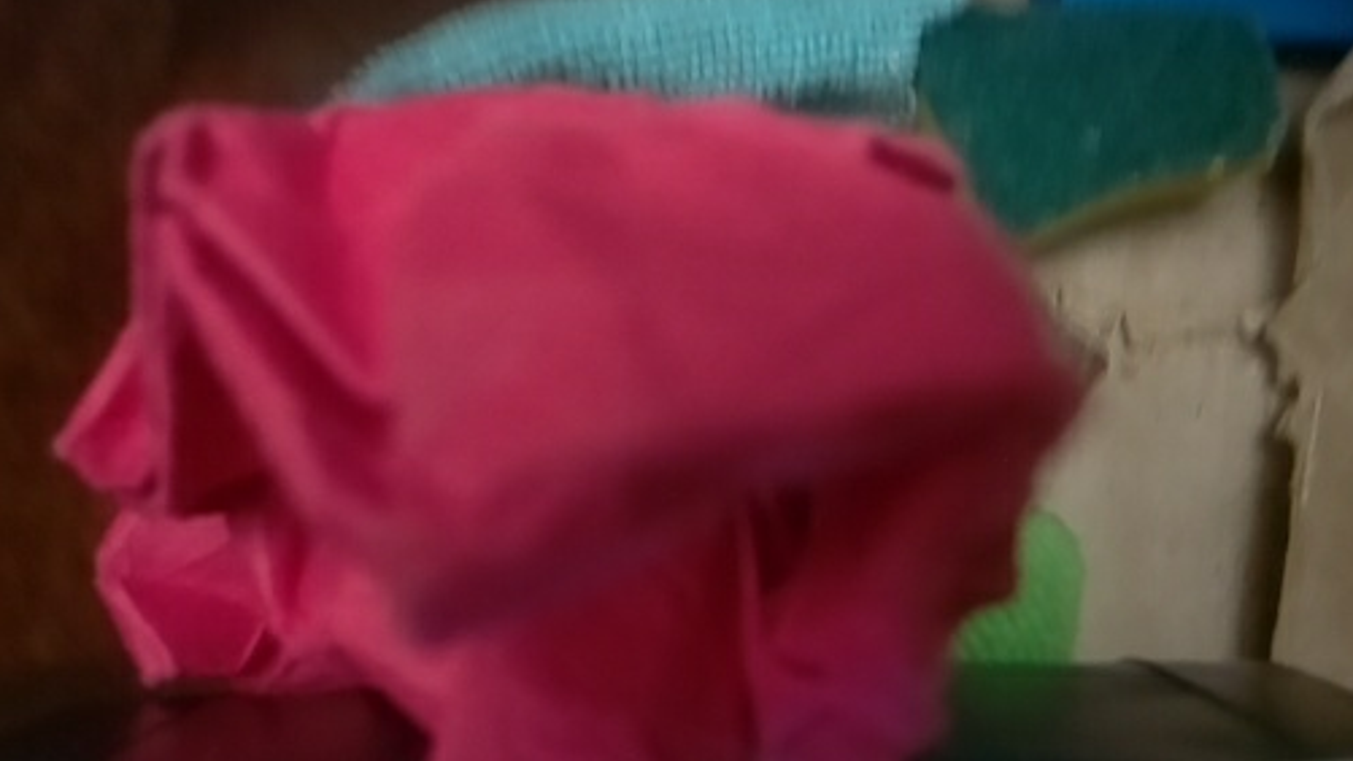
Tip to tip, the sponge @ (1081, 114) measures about 59 mm.
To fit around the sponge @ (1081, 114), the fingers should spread 35 mm.
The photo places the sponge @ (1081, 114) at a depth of 140 mm.
